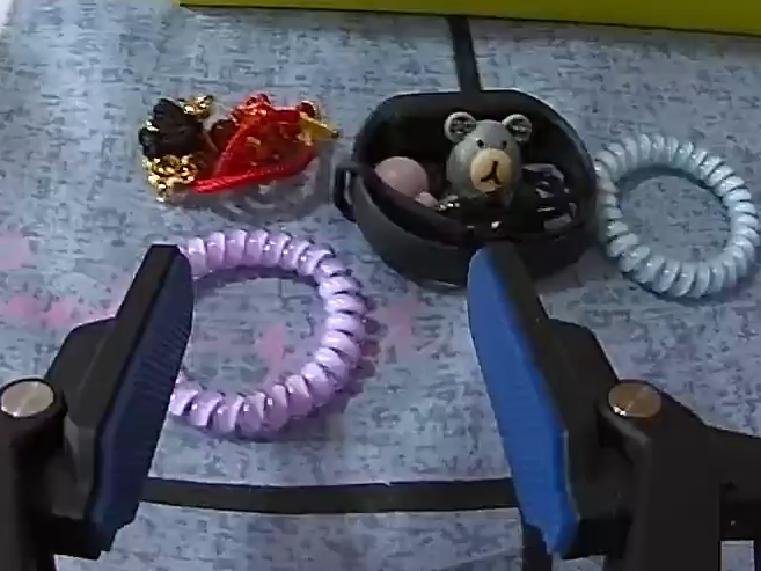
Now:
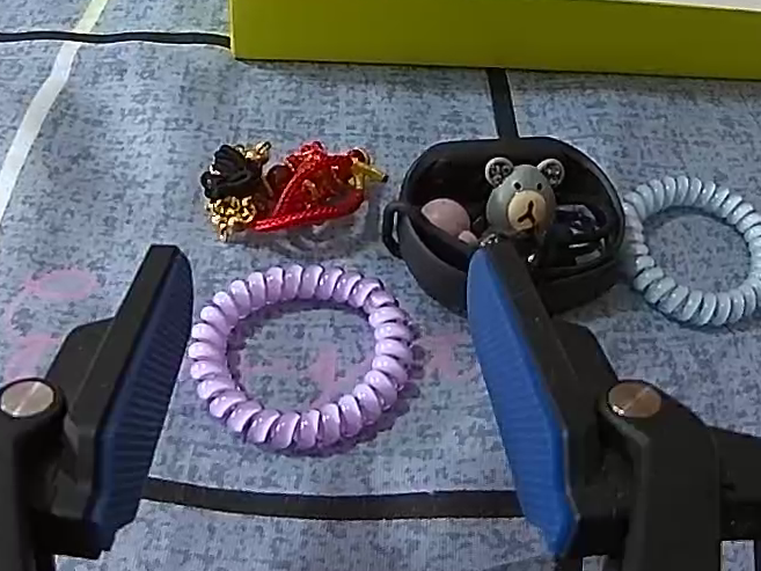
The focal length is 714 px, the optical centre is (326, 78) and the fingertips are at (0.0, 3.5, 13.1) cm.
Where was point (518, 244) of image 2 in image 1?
[483, 210]
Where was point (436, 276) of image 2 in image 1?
[392, 242]
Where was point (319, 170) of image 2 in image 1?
[265, 126]
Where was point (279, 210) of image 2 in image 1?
[222, 169]
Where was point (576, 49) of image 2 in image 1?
out of view
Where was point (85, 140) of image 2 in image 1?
[19, 94]
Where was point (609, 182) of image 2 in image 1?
[580, 140]
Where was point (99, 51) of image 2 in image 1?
out of view
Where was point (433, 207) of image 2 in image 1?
[389, 167]
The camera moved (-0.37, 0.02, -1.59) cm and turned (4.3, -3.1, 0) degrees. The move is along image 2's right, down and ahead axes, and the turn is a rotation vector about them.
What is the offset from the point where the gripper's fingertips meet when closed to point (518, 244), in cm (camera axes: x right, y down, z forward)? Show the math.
In image 1: (483, 210)
Lens distortion: too large to triangulate
Estimated depth ≈ 17.6 cm
Right of the camera ≈ 5.0 cm
Down from the camera ≈ 4.3 cm
From the fingertips = (right, down, depth) − fingertips = (5.0, 4.3, 17.6) − (0.0, 3.5, 13.1) = (5.0, 0.8, 4.5) cm
Between the fingers? no
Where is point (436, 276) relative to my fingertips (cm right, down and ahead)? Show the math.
In image 1: (392, 242)
Lens distortion: too large to triangulate
Estimated depth ≈ 17.0 cm
Right of the camera ≈ 2.7 cm
Down from the camera ≈ 4.9 cm
From the fingertips = (right, down, depth) − fingertips = (2.7, 4.9, 17.0) − (0.0, 3.5, 13.1) = (2.7, 1.4, 3.9) cm
Between the fingers? no
